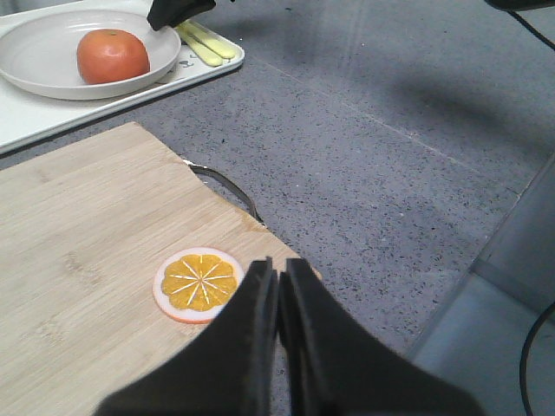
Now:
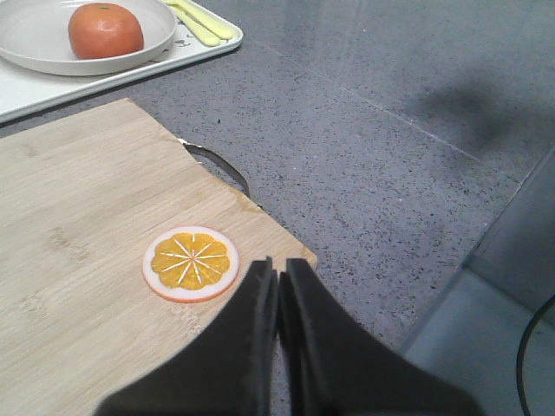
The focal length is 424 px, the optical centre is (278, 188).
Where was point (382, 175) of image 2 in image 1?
[384, 190]
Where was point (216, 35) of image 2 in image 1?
[218, 55]
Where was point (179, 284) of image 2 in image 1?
[189, 306]
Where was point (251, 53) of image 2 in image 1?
[252, 71]
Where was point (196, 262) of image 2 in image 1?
[204, 283]
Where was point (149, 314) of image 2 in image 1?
[161, 335]
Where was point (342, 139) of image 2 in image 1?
[343, 155]
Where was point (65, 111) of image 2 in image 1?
[75, 135]
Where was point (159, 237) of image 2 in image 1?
[168, 259]
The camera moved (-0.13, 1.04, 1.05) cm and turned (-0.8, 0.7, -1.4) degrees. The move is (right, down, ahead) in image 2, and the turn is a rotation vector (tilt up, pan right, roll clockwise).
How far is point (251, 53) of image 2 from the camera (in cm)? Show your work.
Match in image 1: (252, 71)
Lens distortion: small
Without the rotation = (252, 71) rotated by (0.8, -0.7, 1.4) degrees = (250, 64)
Disparity in y = 64 - 53 = 11 px
Pixels from centre = 64 - 188 = -124 px
Depth = (focal length * move down - pixels from centre * move ahead) / disparity = (424 * 1.04 - (-124) * 1.05) / 11 = (440.96 - (-130.2)) / 11 = 571.16 / 11 = 51.9 cm
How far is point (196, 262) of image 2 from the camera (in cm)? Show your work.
Match in image 1: (204, 283)
Lens distortion: small
Without the rotation = (204, 283) rotated by (0.8, -0.7, 1.4) degrees = (197, 275)
Disparity in y = 275 - 262 = 13 px
Pixels from centre = 275 - 188 = 87 px
Depth = (focal length * move down - pixels from centre * move ahead) / disparity = (424 * 1.04 - 87 * 1.05) / 13 = (440.96 - 91.35) / 13 = 349.61 / 13 = 26.9 cm
